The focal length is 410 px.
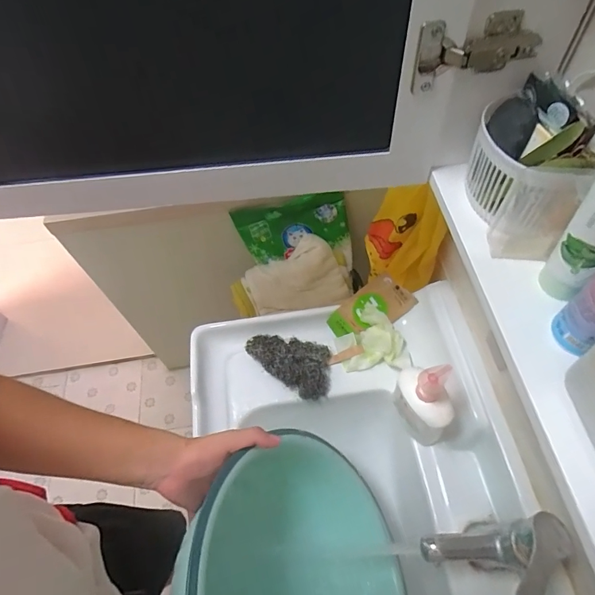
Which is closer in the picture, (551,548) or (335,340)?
(551,548)

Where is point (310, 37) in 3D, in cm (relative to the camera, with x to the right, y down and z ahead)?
(1.0, -19.1, 30.1)

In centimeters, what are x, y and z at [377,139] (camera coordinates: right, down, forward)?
(9.3, -18.4, 47.7)

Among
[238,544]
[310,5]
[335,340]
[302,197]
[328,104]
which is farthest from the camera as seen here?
[302,197]

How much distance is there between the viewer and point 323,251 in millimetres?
979

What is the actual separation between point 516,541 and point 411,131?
46.1cm

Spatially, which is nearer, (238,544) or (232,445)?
(232,445)

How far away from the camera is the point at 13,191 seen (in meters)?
0.457

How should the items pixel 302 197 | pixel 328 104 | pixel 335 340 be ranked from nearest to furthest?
pixel 328 104 < pixel 335 340 < pixel 302 197

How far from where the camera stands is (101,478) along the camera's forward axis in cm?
43.4

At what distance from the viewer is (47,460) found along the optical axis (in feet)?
1.348

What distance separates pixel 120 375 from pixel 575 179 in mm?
1549

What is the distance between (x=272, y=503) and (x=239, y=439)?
13.7cm

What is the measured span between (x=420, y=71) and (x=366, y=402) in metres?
0.527

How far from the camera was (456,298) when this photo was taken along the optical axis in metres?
0.719

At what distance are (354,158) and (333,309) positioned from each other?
0.345 meters

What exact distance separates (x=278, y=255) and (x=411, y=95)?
65.3cm

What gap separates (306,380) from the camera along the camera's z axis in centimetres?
68.8

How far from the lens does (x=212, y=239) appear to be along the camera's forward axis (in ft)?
3.061

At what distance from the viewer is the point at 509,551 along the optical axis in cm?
47.0

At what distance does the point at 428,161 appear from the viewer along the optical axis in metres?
0.460

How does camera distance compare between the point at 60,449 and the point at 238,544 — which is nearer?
the point at 60,449

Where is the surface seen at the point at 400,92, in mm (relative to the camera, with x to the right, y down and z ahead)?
(96, -191, 382)
